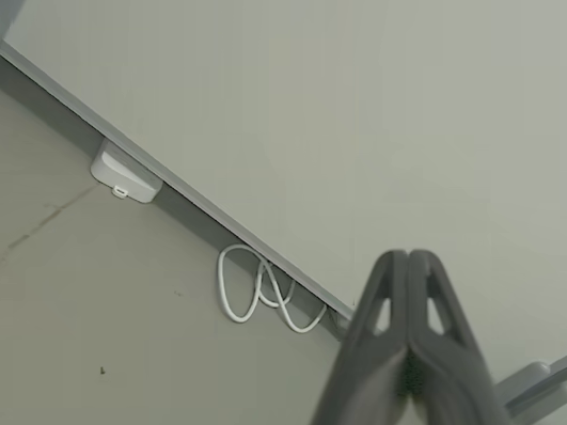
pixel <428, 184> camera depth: 72.4 cm
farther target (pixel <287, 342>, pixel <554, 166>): Pixel <287, 342>
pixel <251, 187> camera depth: 80.2 cm
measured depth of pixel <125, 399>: 64.8 cm
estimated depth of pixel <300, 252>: 84.1 cm
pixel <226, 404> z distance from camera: 72.0 cm
